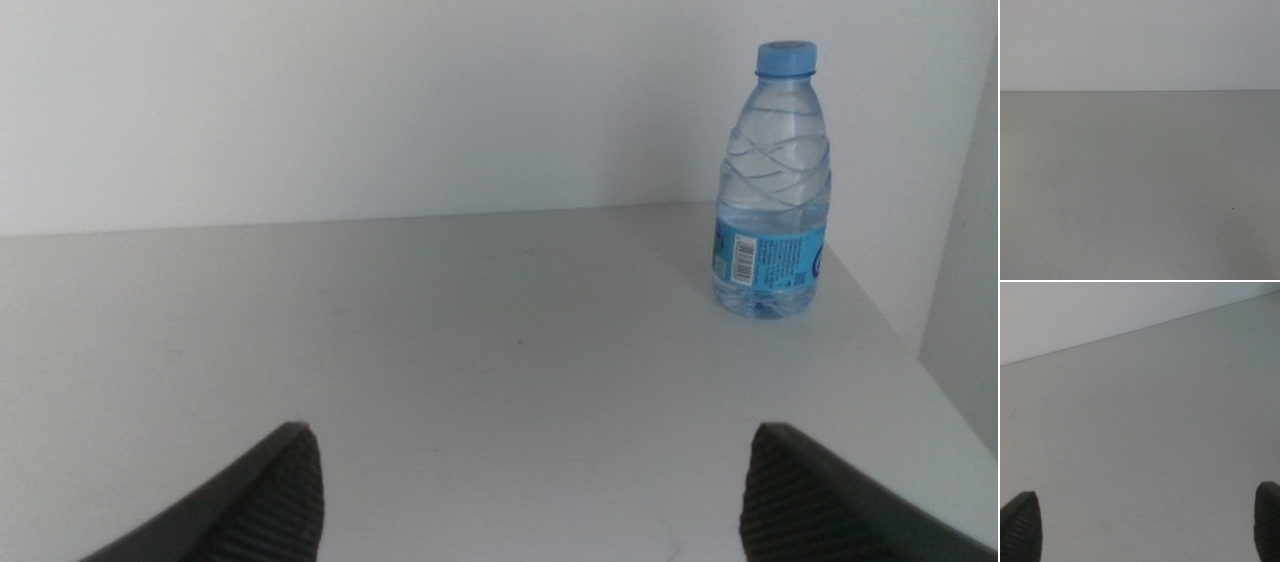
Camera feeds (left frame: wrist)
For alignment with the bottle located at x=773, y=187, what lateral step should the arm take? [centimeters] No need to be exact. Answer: It's 15 cm right.
